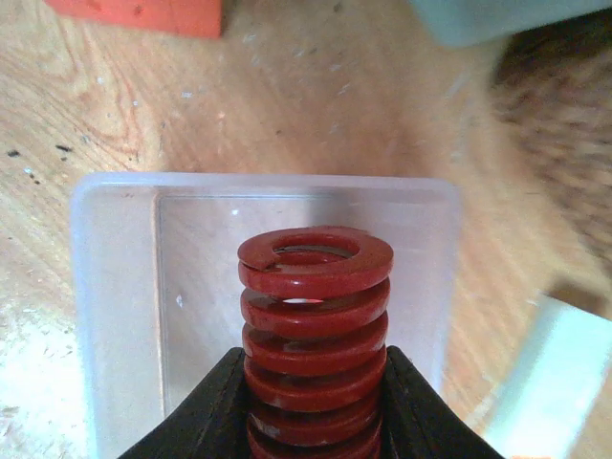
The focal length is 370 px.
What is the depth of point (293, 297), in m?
0.071
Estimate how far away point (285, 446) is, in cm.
7.6
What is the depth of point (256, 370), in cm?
7.7
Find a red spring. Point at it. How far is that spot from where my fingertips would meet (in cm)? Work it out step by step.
Where the fingertips would meet: at (315, 365), depth ≈ 9.5 cm
Red spring: at (313, 301), depth ≈ 7.4 cm
Forward = object depth - fingertip depth = 7.4 - 9.5 = -2.1 cm
Right of the fingertips ≈ -0.1 cm
Down from the fingertips ≈ -2.0 cm
Distance = √(forward² + right² + down²) = √((-2.1)² + (-0.1)² + (-2.0)²) = 2.9 cm
